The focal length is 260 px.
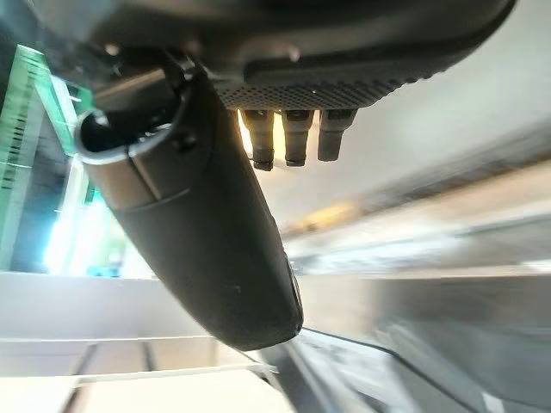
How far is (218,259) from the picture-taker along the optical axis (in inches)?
2.56

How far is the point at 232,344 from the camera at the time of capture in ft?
0.29

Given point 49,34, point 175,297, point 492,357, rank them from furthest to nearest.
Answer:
point 492,357 → point 175,297 → point 49,34

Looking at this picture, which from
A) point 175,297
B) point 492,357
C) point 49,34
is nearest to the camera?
point 49,34

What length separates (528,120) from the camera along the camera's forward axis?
165mm

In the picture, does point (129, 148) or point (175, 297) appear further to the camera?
point (175, 297)

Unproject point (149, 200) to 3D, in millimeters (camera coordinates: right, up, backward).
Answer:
(-26, 3, -54)

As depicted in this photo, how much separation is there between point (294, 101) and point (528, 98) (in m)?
0.19

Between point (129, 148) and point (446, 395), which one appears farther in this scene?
point (446, 395)

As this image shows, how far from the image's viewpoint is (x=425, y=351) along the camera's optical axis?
7.88 inches

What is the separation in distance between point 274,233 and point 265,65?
4.4 centimetres

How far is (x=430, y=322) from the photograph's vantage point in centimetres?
20.0

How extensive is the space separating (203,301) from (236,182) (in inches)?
1.40

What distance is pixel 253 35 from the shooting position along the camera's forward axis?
0.148 ft

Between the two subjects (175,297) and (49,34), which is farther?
(175,297)

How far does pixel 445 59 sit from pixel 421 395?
235mm

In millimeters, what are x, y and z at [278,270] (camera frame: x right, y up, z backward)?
(1, -17, -80)

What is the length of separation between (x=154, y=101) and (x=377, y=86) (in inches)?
1.94

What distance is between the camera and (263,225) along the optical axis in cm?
7.1

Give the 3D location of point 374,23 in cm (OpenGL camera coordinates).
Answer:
(1.7, 3.2, -4.4)

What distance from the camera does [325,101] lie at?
0.240 ft

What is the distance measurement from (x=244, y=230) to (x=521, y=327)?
18.8 centimetres

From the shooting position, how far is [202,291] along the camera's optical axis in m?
0.07
